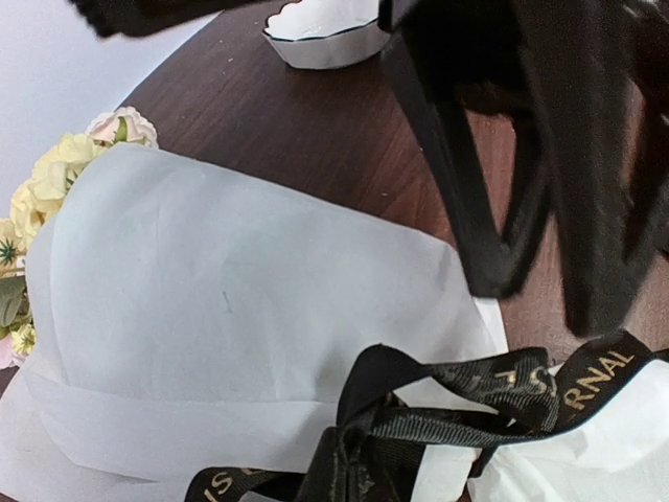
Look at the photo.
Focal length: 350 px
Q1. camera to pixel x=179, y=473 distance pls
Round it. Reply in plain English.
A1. Pixel x=179, y=473 appears at a camera distance of 11 cm.

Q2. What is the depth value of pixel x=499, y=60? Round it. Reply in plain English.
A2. Relative to the camera, pixel x=499, y=60 sits at a depth of 8 cm.

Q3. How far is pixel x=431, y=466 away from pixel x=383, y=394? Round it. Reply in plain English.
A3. The actual distance between pixel x=431, y=466 and pixel x=383, y=394 is close to 3 cm.

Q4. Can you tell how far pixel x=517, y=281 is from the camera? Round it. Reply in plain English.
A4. Along the camera's viewing axis, pixel x=517, y=281 is 9 cm out.

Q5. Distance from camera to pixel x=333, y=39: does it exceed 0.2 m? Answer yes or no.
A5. Yes.

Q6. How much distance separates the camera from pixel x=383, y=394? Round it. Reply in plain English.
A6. Looking through the camera, pixel x=383, y=394 is about 7 cm away.

